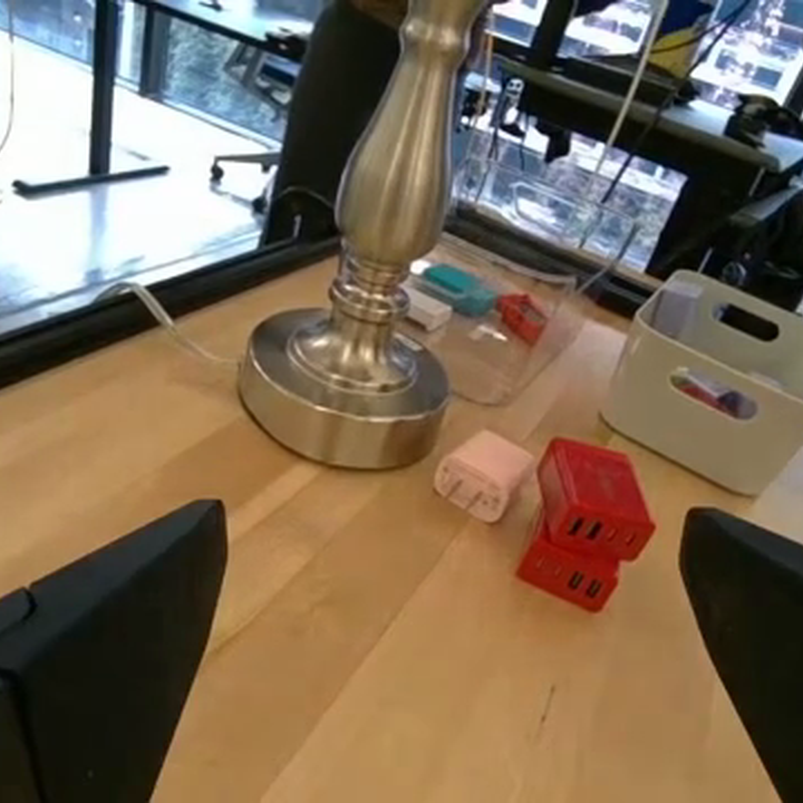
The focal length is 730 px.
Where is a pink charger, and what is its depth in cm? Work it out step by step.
Location: (482, 471)
Endpoints: (453, 452), (515, 495)
Apparent span = sqrt((515 - 453)**2 + (495 - 452)**2) = 75 px
Real span ~ 4.1 cm
Depth = focal length * real span / apparent span = 730 * 4.1 / 75 = 39.9 cm
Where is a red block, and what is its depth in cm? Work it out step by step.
Location: (603, 525)
Endpoints: (540, 487), (648, 515)
Apparent span = sqrt((648 - 540)**2 + (515 - 487)**2) = 112 px
Real span ~ 5.5 cm
Depth = focal length * real span / apparent span = 730 * 5.5 / 112 = 35.8 cm
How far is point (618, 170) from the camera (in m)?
1.11
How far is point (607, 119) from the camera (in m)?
1.12
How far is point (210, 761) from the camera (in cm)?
25.1
